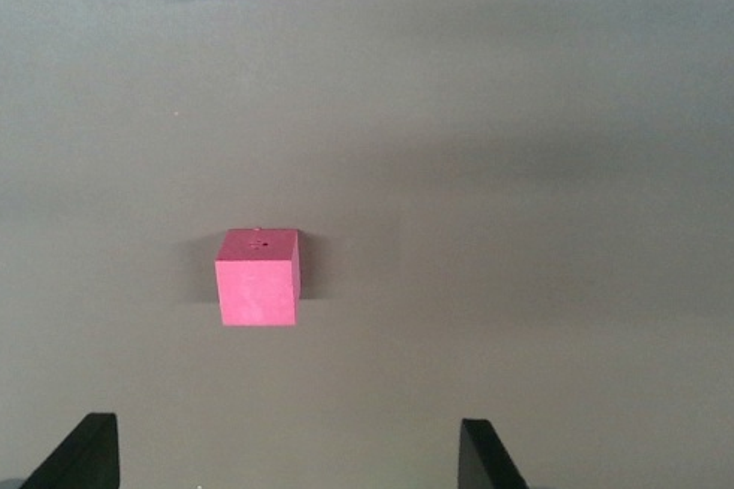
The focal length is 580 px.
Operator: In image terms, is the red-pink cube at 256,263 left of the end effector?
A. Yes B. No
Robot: A
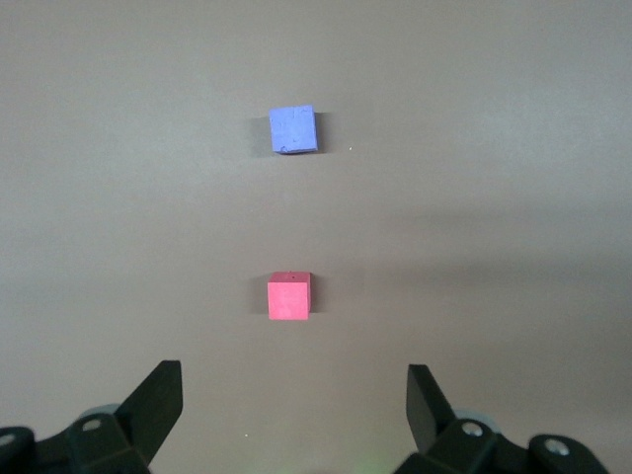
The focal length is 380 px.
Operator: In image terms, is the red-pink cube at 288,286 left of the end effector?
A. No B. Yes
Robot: B
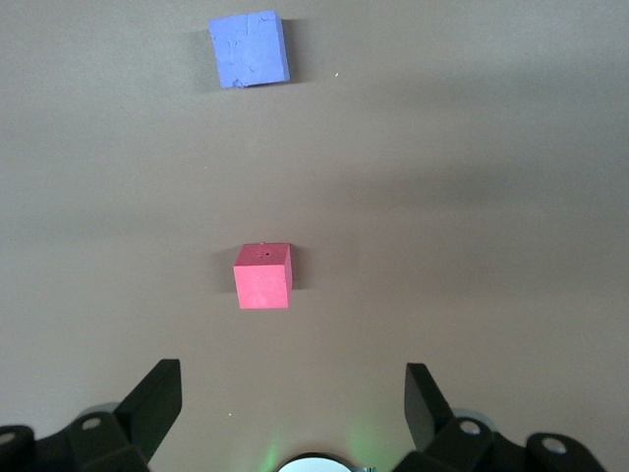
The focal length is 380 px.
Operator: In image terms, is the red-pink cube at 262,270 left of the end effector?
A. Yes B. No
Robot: A
